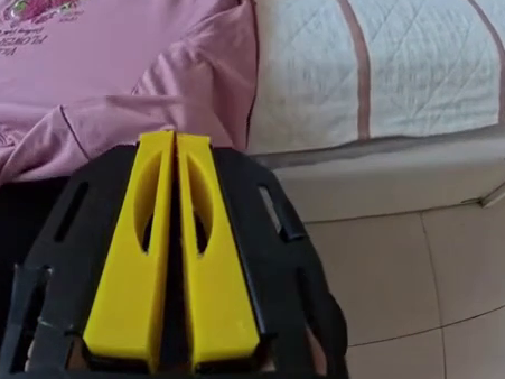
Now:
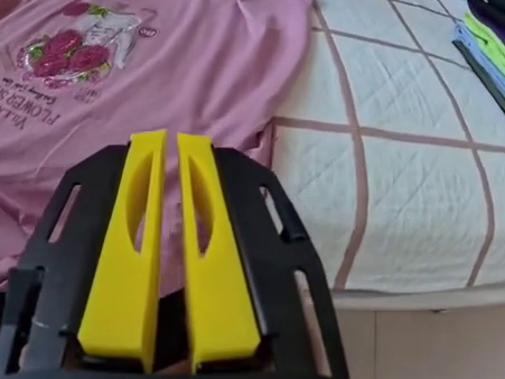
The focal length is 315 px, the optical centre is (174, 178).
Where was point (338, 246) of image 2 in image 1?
[348, 88]
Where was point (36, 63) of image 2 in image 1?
[21, 12]
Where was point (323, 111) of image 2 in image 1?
out of view
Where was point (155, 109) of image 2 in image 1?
[136, 9]
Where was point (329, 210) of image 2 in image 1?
[327, 50]
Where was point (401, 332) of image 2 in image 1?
[451, 233]
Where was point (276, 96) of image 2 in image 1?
out of view
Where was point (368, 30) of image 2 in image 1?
out of view
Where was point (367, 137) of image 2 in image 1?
out of view
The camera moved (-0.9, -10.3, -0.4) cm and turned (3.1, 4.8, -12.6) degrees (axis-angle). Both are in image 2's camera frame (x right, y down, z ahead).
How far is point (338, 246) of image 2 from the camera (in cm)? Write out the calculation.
Same point in image 1: (348, 88)
Lens distortion: too large to triangulate
Estimated depth ≈ 28.7 cm
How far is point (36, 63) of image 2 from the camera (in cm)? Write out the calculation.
Same point in image 1: (21, 12)
Lens distortion: too large to triangulate
Estimated depth ≈ 36.8 cm
